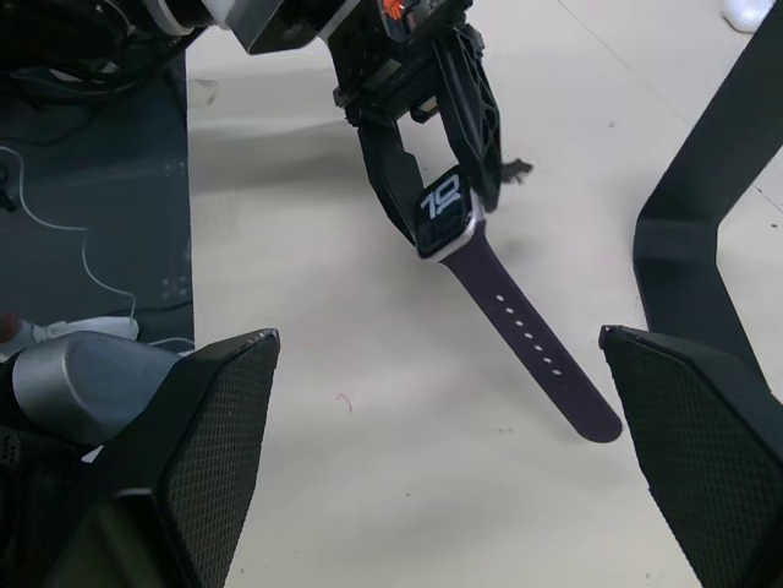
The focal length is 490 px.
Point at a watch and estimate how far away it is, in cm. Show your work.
Location: (449, 219)
Edges: (425, 190), (581, 435)
Size in the image = √((581 − 425)² + (435 − 190)²) = 290 px
Real size ≈ 12.2 cm
Depth = focal length × real size / size in the image = 490 × 12.2 / 290 = 20.6 cm
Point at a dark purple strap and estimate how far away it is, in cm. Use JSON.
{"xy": [474, 263], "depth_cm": 18.6}
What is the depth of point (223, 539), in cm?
7.0
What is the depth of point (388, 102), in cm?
21.5
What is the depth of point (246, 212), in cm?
31.2
